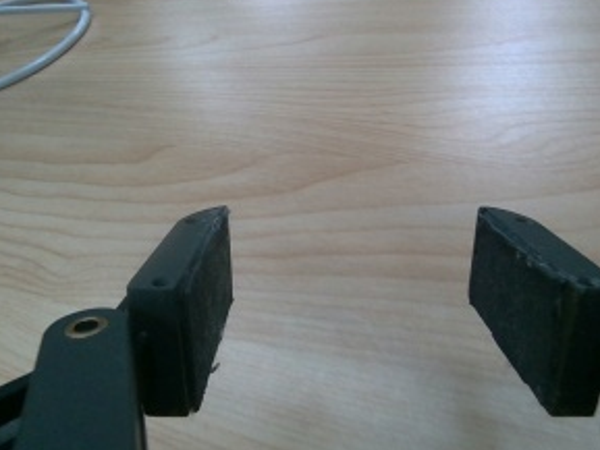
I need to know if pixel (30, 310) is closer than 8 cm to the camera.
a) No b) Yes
a)
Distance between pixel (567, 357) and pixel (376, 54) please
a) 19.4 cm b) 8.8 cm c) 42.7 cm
a)
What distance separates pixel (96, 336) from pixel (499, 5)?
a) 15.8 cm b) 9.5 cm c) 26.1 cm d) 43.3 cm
c)
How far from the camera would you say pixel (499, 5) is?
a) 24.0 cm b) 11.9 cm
a)
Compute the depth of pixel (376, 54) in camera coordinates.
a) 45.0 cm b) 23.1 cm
b)
